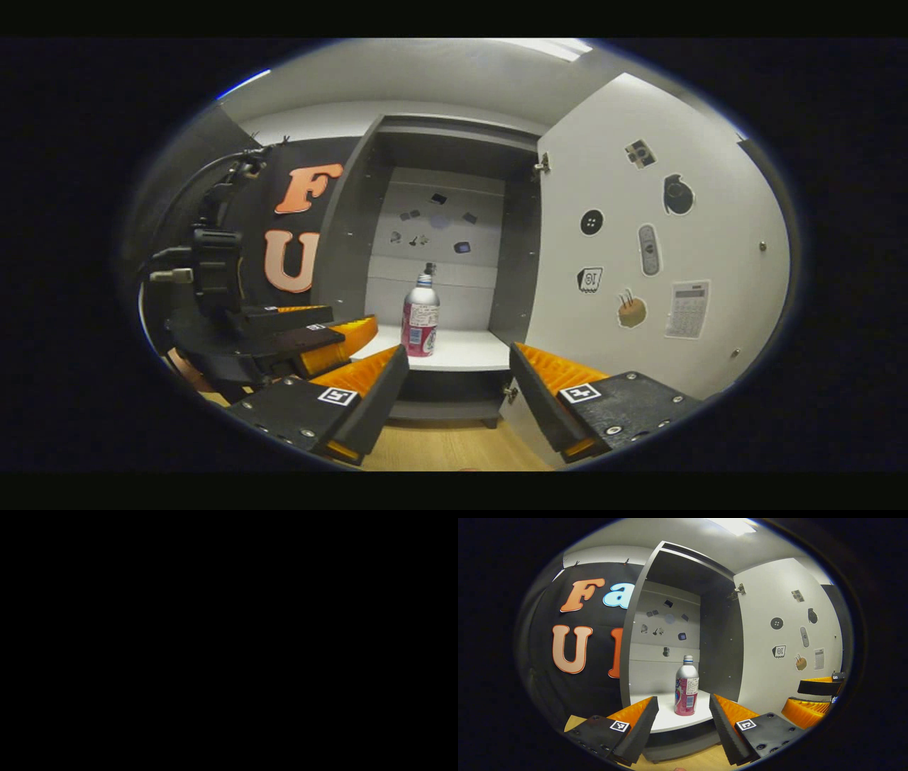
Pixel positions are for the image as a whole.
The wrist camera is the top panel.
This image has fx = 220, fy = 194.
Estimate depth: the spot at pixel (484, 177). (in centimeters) Depth: 65.0cm.
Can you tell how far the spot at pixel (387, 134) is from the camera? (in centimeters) Depth: 36.9cm.
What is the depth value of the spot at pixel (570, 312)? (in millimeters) I'd say 291mm.
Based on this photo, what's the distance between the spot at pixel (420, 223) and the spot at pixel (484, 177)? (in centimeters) I get 28.5cm.
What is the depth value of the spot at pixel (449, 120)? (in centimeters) Approximately 36.9cm.
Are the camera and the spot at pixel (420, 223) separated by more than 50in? no
